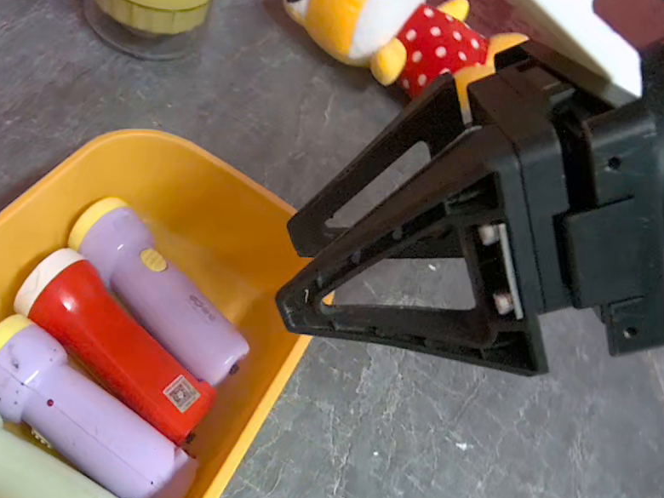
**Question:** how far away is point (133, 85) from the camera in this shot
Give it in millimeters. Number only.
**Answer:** 471

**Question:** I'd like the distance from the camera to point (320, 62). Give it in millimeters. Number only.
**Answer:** 592

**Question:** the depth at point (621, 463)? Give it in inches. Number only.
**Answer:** 16.7

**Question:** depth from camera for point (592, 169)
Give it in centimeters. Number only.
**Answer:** 15.9

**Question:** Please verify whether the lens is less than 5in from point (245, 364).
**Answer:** no

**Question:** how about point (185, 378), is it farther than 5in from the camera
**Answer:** yes

